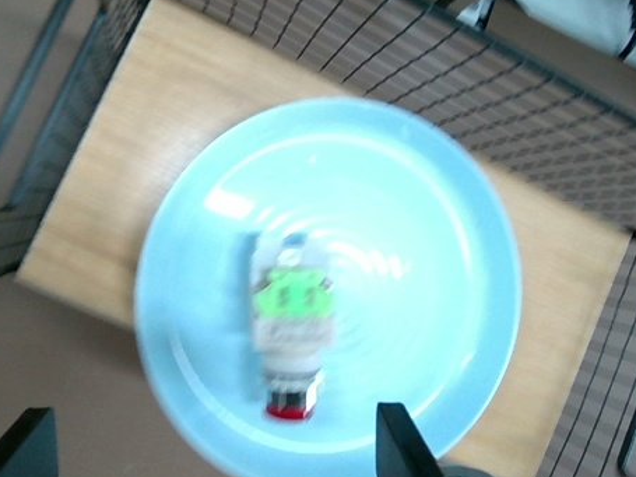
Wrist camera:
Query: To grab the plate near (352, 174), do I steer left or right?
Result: For the plate near (352, 174), it's right.
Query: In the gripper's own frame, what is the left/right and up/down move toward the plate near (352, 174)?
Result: The gripper should go 2 in right and 3 in up.
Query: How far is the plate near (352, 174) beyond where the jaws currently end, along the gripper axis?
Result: Roughly 4 in ahead of the tips.
